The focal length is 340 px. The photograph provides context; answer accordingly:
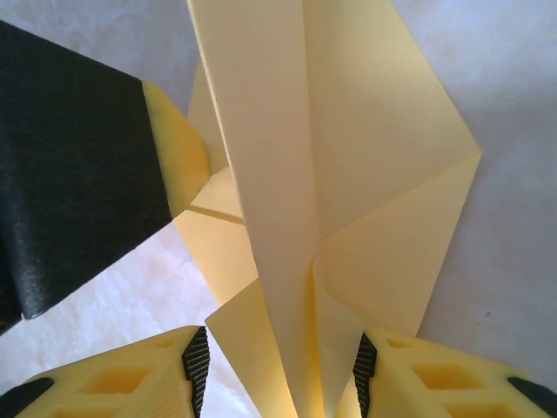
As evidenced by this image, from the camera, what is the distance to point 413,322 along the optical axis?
0.100 metres

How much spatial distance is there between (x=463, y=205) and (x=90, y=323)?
202 millimetres

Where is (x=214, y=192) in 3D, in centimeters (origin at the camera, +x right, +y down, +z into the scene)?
(-2.5, -0.8, 13.5)

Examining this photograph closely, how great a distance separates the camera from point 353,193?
0.348ft

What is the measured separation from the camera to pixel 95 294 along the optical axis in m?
0.192

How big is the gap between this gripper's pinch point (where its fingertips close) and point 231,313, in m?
0.017

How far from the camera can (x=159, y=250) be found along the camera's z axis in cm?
15.9

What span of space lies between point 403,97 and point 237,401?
0.426 ft

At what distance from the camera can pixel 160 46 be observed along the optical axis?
15.0 cm

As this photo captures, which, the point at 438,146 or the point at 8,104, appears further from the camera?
the point at 438,146

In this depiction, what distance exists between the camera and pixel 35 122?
0.068 m

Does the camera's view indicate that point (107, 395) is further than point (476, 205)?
No

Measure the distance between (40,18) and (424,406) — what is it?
26.9 cm

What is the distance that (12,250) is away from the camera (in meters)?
0.067

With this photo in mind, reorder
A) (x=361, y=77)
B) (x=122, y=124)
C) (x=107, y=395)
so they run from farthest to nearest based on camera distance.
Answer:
(x=361, y=77) > (x=122, y=124) > (x=107, y=395)

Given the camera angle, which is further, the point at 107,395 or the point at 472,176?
the point at 472,176

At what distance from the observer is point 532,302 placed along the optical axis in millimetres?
84

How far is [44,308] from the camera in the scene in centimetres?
6.9

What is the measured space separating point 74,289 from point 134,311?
11.2cm

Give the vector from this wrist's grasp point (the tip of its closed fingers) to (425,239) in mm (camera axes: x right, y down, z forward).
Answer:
(41, -28, 3)

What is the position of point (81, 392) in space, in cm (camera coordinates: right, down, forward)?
(-3.6, 3.3, 6.1)

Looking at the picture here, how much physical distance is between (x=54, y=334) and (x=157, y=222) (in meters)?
0.196

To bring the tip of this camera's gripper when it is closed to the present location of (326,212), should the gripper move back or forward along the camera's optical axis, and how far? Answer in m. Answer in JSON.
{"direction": "forward", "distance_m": 0.018}

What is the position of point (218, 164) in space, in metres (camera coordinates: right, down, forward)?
(-0.023, -0.019, 0.131)

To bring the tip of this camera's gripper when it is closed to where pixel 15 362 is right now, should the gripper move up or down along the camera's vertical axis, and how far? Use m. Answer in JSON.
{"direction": "down", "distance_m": 0.079}

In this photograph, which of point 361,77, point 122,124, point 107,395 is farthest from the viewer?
point 361,77
